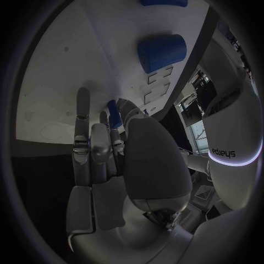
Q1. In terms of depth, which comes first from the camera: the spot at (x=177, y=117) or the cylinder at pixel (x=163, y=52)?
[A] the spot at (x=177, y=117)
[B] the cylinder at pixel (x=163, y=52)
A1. [B] the cylinder at pixel (x=163, y=52)

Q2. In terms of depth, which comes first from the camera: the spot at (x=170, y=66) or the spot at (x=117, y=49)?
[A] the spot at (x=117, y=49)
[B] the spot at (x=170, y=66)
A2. [A] the spot at (x=117, y=49)

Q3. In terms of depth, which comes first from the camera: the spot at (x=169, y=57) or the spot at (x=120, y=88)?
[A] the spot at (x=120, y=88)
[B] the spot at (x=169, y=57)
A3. [B] the spot at (x=169, y=57)

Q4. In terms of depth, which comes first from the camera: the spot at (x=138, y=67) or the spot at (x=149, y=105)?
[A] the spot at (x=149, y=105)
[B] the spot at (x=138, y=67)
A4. [B] the spot at (x=138, y=67)

